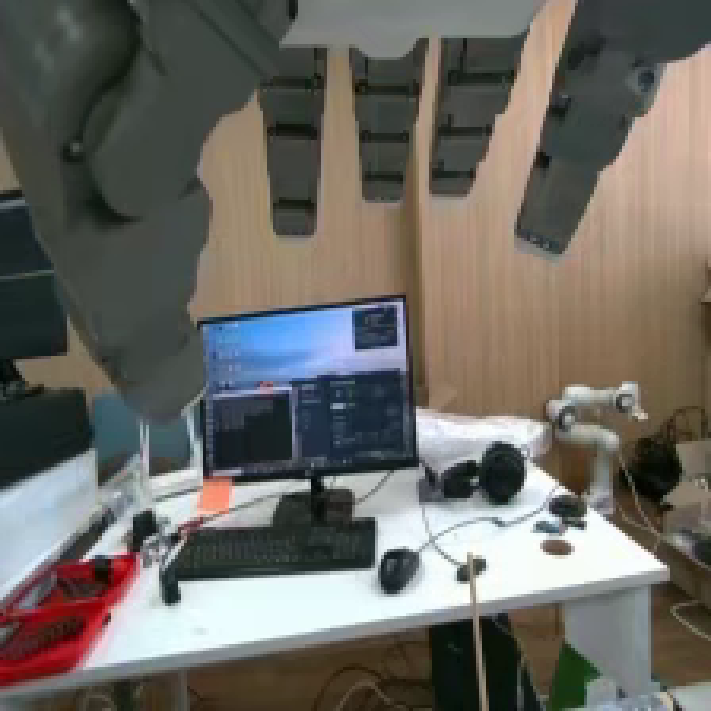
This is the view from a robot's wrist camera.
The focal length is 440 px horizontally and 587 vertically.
* **estimated depth of the keyboard at pixel (274,550):** 916mm
* **estimated depth of the mouse at pixel (398,569):** 788mm
* **estimated depth of the monitor at pixel (312,398):** 1078mm
* **estimated depth of the surface at (249,576):** 871mm
* **estimated depth of the surface at (334,96):** 2727mm
* **estimated depth of the surface at (642,538):** 2358mm
* **the surface at (226,322) camera range:** 1109mm
